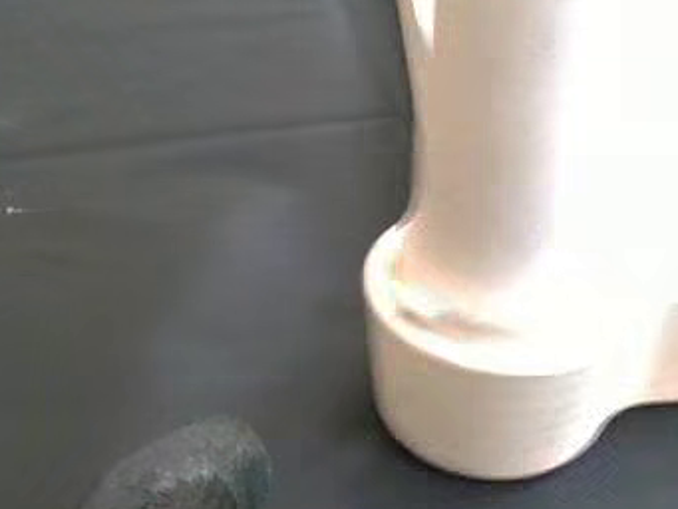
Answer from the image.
**Which has more distance from the camera: the point at (x=511, y=231) or the point at (x=179, y=376)?**
The point at (x=179, y=376)

**For the point at (x=513, y=356) and the point at (x=271, y=108), which is farther from the camera?**
The point at (x=271, y=108)

**What's the range from the camera to the point at (x=392, y=132)? Roughly is fine.**
267mm

**What's the as-the-crow-flies distance from the point at (x=392, y=132) to the point at (x=281, y=102)? Roughly is fine.**
40mm

**Let me know the depth of the point at (x=229, y=92). Roughly is fine.**
285mm

